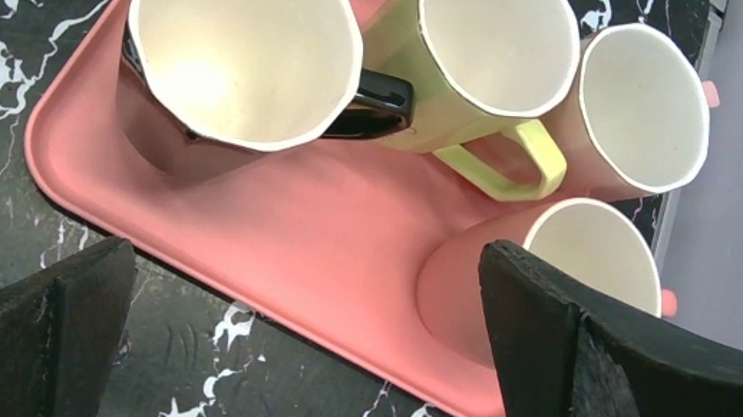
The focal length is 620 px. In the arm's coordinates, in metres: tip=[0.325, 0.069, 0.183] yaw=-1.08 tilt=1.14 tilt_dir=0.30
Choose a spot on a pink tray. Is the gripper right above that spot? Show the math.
Pink tray: pixel (306, 235)
Going straight down, the gripper lands at: (185, 289)
Offset right in the image: about 0.060 m
Offset up in the image: about 0.028 m
Image right, in the arm's axes = (cos(yaw), sin(yaw)) = (cos(-1.08), sin(-1.08)) = (0.471, -0.882)
Image up, in the arm's axes = (-sin(yaw), cos(yaw)) = (0.882, 0.471)
Move = offset right * image right + offset up * image up = 0.060 * (0.471, -0.882) + 0.028 * (0.882, 0.471) = (0.053, -0.040) m
Goal = tip + move = (0.325, 0.069) + (0.053, -0.040) = (0.378, 0.029) m
Distance to move = sqrt(0.053^2 + (-0.040)^2) = 0.066 m
Lined up (within 0.02 m)? 0.066 >= 0.02, so no
